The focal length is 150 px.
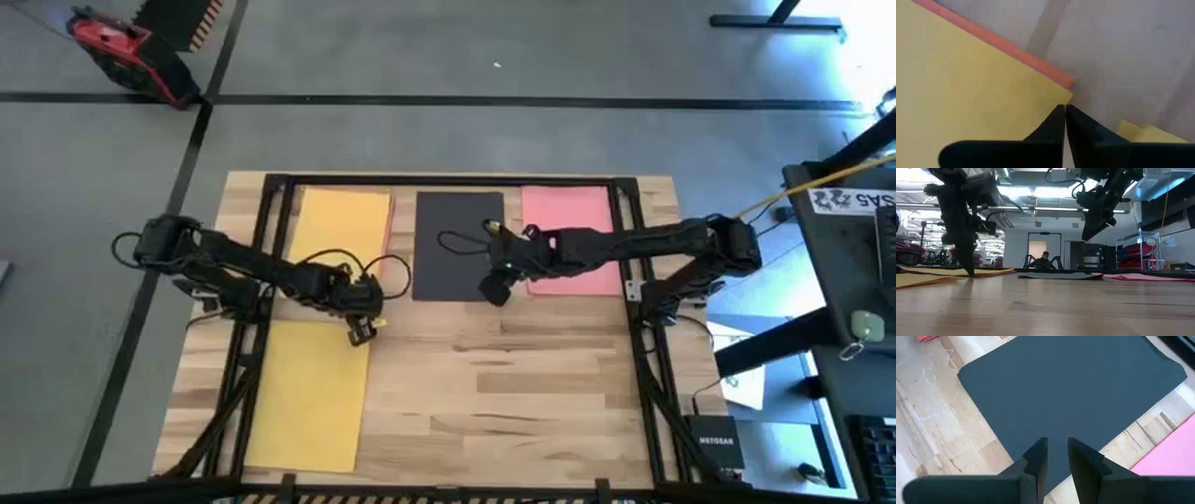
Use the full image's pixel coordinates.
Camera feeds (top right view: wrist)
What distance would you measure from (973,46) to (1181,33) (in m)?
0.154

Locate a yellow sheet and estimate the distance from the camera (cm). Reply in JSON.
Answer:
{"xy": [966, 93], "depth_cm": 12.0}

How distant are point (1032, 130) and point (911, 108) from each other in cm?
10.3

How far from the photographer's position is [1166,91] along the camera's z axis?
11.0 centimetres

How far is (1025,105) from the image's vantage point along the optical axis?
0.117 m

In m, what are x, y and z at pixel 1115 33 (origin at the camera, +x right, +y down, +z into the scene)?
(0.051, -0.038, 0.111)

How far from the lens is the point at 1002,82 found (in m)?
0.117

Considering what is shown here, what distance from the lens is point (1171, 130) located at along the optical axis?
111 millimetres

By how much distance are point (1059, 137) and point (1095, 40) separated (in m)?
0.081

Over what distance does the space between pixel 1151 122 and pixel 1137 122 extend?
10 mm

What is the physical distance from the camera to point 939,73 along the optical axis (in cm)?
12.1

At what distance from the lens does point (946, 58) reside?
0.394 ft

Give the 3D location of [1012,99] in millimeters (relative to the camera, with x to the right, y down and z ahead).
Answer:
(-27, 10, 117)

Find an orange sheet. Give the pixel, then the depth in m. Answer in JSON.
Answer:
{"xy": [1013, 49], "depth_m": 0.115}

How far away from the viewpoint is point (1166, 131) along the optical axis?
0.366ft

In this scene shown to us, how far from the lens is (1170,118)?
11.1 cm
